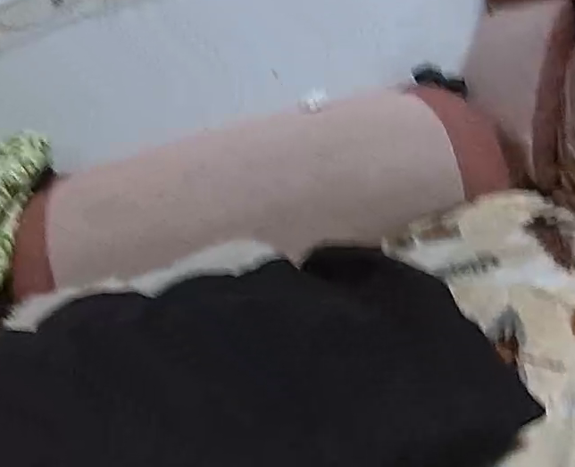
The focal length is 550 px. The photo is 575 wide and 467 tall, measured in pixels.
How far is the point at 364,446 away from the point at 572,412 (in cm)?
14.7

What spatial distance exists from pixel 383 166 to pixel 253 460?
0.599 m

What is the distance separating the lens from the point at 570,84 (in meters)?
0.765

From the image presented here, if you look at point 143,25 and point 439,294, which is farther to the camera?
point 143,25

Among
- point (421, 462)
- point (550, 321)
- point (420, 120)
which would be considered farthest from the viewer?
point (420, 120)

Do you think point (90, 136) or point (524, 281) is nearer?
point (524, 281)

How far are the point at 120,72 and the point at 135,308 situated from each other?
2.433 ft

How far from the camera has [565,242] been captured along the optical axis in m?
0.616

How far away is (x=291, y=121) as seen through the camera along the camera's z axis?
0.879 meters

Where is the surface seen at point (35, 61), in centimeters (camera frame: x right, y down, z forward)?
(-49.6, -35.8, 97.1)

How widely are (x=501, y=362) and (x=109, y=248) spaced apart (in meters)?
0.601

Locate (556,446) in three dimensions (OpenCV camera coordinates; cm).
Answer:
(16.0, 12.3, 28.0)

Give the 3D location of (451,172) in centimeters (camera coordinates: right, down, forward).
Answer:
(24.5, -9.8, 80.8)

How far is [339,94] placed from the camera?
1060mm

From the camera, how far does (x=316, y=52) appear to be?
3.412ft

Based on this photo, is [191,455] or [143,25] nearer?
[191,455]

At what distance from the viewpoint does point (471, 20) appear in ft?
3.466

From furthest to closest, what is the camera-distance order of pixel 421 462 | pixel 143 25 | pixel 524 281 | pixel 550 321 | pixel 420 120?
1. pixel 143 25
2. pixel 420 120
3. pixel 524 281
4. pixel 550 321
5. pixel 421 462

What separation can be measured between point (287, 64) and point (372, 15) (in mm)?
199

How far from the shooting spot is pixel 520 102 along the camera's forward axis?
842mm

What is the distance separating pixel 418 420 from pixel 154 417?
14.7 cm

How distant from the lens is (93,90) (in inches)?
39.33

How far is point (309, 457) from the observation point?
0.267m
